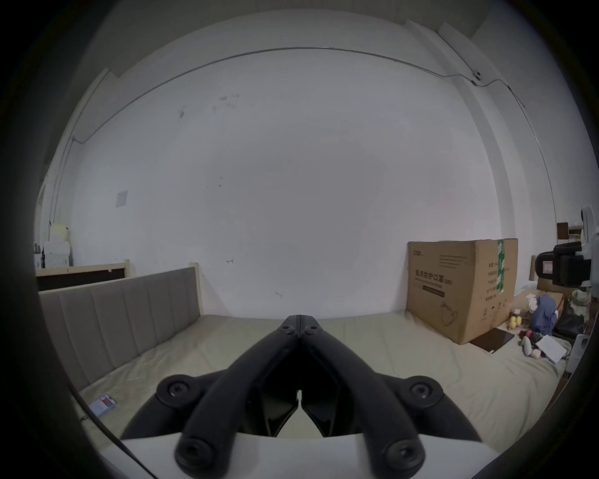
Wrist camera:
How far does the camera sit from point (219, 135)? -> 117.1cm
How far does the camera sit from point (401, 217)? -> 112.3cm
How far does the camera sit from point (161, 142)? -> 118.9cm
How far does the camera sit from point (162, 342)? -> 63.1cm
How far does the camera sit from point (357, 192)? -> 113.5cm
